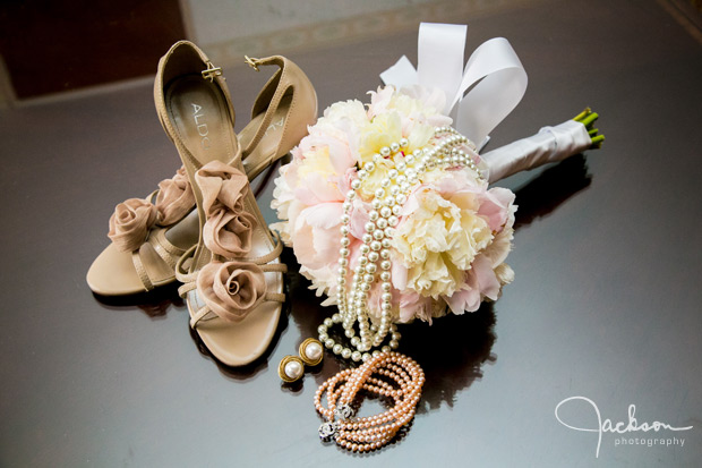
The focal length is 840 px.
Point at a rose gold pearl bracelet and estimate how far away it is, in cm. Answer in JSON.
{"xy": [378, 383], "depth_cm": 62.5}
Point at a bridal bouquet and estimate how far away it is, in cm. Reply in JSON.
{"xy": [414, 189], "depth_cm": 58.0}
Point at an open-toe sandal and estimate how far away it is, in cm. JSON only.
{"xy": [222, 211], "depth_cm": 64.8}
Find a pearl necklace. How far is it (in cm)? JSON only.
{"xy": [383, 240], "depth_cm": 58.2}
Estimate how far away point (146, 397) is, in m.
0.628
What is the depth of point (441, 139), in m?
0.618
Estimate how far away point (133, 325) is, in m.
0.668
